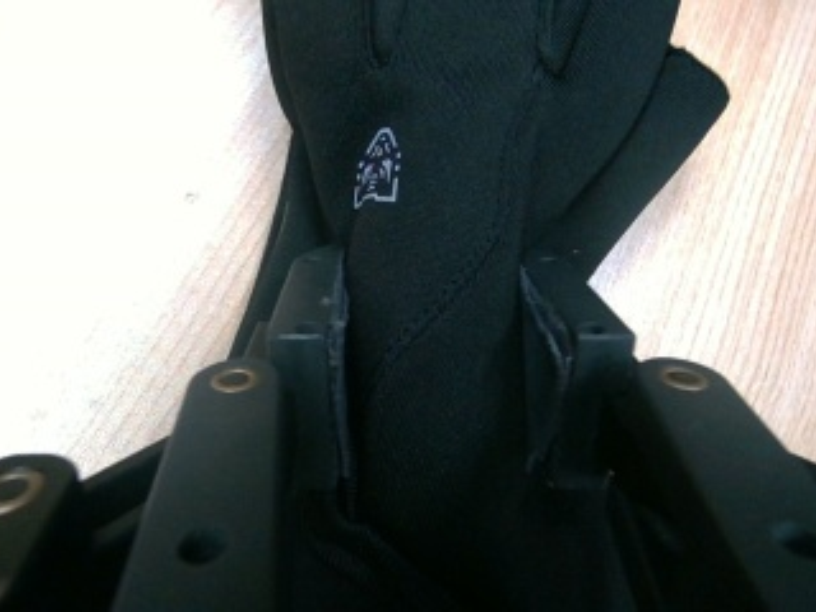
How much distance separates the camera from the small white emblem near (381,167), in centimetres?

about 9.1 cm

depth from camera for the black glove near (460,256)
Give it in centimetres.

about 8.7 cm

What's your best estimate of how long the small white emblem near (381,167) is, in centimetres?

about 1.2 cm

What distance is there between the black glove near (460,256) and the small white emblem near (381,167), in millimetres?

about 20 mm

